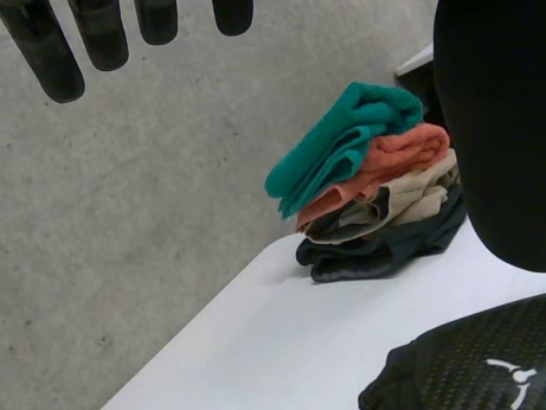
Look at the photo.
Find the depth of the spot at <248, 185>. 103.1cm
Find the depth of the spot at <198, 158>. 94.0cm
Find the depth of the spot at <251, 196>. 102.9cm
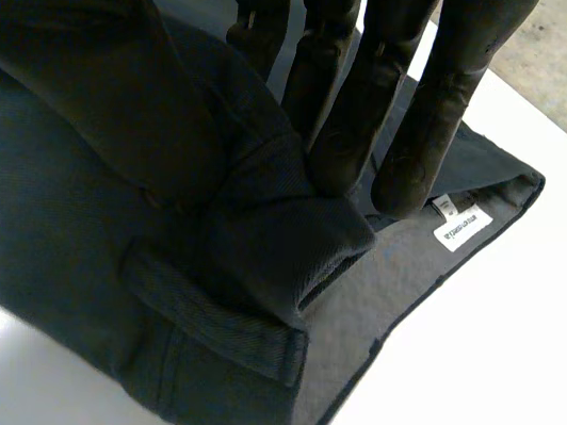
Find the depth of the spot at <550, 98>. 59.7cm
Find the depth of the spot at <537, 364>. 24.0cm
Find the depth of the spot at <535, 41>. 58.1cm
